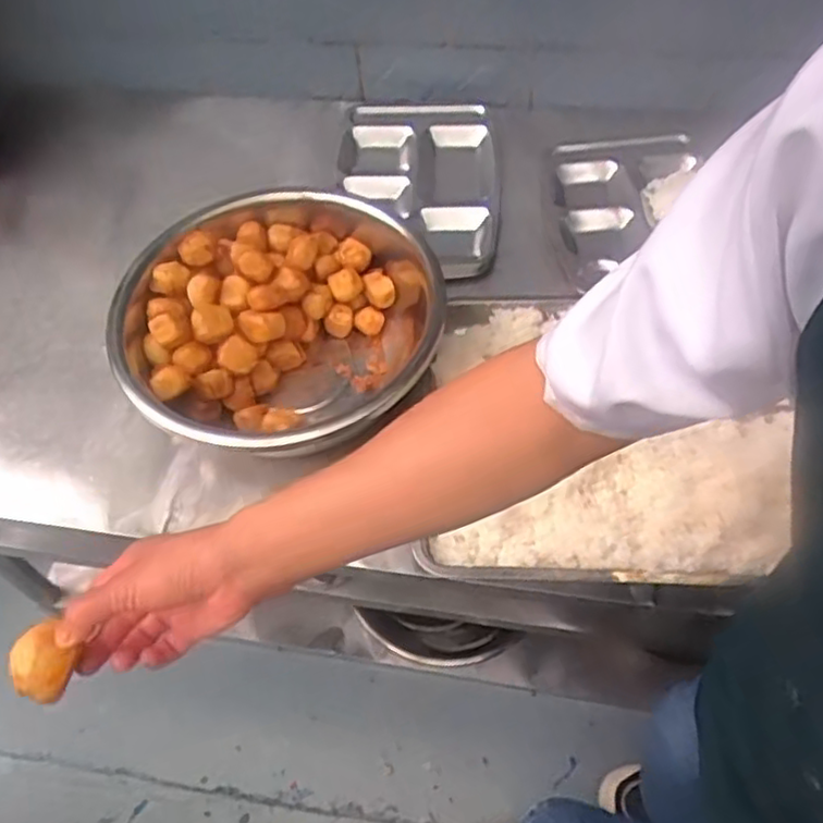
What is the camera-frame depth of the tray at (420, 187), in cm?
110.3
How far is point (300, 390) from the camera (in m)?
0.839
